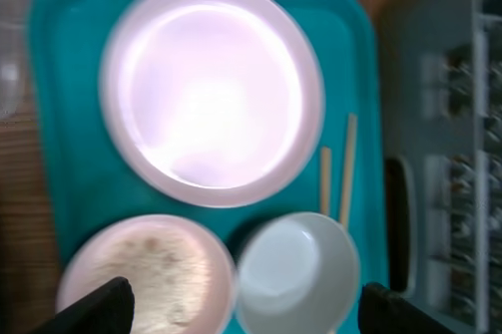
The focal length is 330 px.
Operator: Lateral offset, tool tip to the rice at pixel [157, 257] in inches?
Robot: left: 2.9
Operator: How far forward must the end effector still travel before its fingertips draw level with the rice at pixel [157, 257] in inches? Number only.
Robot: 5.5
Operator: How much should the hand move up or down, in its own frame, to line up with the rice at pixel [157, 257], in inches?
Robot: down: 4.0
